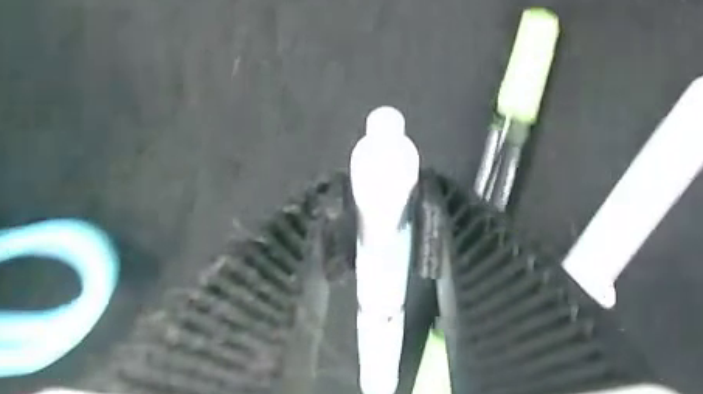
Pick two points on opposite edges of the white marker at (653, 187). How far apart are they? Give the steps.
True span: about 1.7 cm
Opposite edges: (627, 170), (675, 202)
Span in the image = sqrt((675 - 627)^2 + (202 - 170)^2) = 58 px
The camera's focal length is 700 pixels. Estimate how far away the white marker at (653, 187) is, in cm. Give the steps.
Distance from the camera = focal length * true span / span in the image = 700 * 1.7 / 58 = 20.5 cm
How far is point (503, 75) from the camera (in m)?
0.187
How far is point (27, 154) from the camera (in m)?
0.196
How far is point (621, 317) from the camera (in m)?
0.213
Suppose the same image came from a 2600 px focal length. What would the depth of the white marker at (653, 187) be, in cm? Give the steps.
Distance from the camera = focal length * true span / span in the image = 2600 * 1.7 / 58 = 76.2 cm
